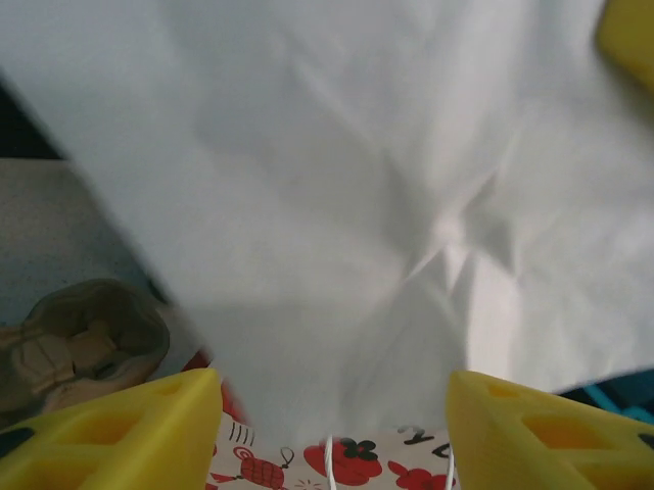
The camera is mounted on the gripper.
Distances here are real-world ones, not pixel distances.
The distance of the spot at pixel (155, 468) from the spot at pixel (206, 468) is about 3.0 cm.
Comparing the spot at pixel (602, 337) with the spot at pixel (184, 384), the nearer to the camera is the spot at pixel (184, 384).
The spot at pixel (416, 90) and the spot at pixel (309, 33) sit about 3.1 cm from each other.
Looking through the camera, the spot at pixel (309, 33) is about 9.9 cm away.
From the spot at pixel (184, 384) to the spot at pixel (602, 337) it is 13.8 cm.
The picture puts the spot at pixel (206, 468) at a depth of 8.9 cm.
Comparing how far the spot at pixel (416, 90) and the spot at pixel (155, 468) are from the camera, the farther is the spot at pixel (416, 90).
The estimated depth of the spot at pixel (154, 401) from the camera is 7.3 cm.
